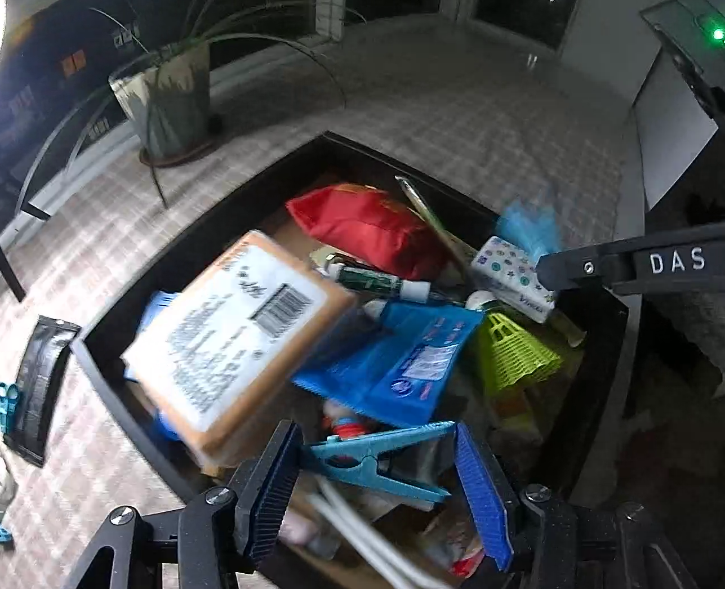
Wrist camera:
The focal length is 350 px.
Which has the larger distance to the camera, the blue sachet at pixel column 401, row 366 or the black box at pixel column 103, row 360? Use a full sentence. Out of the blue sachet at pixel column 401, row 366 and the black box at pixel column 103, row 360, the one further from the camera is the black box.
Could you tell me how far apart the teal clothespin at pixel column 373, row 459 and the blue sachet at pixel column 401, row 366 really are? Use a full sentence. Measured point to point, the teal clothespin at pixel column 373, row 459 and the blue sachet at pixel column 401, row 366 are 7 cm apart.
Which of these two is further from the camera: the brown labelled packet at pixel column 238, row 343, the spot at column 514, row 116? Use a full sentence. From the camera's viewpoint, the farther of the brown labelled packet at pixel column 238, row 343 and the spot at column 514, row 116 is the spot at column 514, row 116.
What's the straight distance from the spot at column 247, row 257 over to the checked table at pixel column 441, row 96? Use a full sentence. Measured in 3D, the distance from the spot at column 247, row 257 to the checked table at pixel column 441, row 96 is 62 cm.
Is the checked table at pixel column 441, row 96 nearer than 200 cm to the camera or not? Yes.
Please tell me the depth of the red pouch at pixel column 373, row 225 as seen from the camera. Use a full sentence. The red pouch at pixel column 373, row 225 sits 25 cm from the camera.
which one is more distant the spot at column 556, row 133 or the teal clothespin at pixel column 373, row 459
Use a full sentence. Seen from the camera, of the spot at column 556, row 133 and the teal clothespin at pixel column 373, row 459 the further one is the spot at column 556, row 133.
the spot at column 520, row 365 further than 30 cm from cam No.
